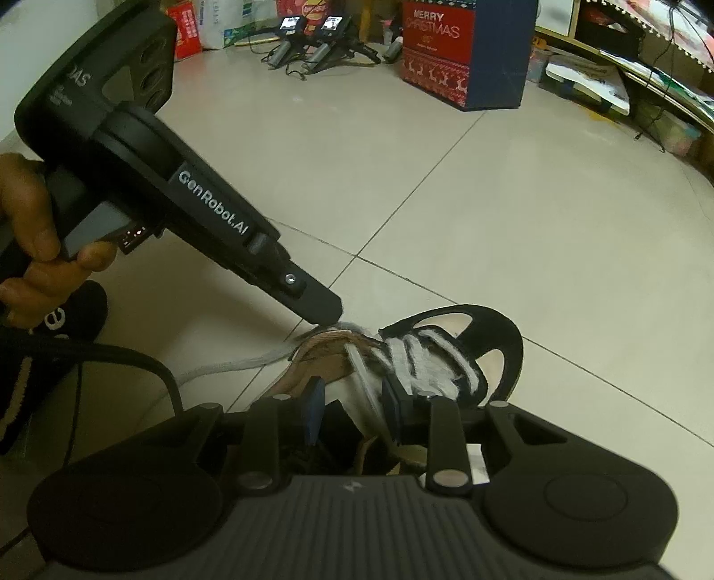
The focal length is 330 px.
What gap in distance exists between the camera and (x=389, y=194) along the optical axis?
1.260 feet

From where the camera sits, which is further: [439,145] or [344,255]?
[439,145]

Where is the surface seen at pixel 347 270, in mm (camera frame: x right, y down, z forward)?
(-5, -30, 316)

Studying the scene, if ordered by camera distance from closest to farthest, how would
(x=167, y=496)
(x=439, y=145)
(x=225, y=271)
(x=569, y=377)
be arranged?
(x=167, y=496)
(x=569, y=377)
(x=225, y=271)
(x=439, y=145)

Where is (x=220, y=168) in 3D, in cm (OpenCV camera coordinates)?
(-19.7, -19.8, 43.8)

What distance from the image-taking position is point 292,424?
0.268 feet

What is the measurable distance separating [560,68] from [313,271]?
968mm

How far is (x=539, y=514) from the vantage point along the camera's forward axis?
41mm

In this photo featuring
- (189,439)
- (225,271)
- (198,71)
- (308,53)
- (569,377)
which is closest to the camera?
(189,439)

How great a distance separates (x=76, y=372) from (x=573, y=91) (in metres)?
1.21

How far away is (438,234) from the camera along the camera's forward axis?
1.123ft

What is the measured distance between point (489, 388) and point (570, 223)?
300 mm

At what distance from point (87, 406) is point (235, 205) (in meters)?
0.28

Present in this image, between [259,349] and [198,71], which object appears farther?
[198,71]

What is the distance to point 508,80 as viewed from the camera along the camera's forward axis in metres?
0.51

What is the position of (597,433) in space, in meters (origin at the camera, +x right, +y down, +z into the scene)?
(0.210, 0.113, 0.210)

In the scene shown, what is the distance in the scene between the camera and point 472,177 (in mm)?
408

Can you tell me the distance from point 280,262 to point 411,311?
0.17 m

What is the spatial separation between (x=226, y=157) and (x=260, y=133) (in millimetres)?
83

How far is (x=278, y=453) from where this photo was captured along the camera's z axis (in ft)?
0.21

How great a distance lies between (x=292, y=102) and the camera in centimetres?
57.8

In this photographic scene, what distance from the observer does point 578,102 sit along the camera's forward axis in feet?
2.20

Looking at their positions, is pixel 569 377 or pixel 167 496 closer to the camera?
pixel 167 496
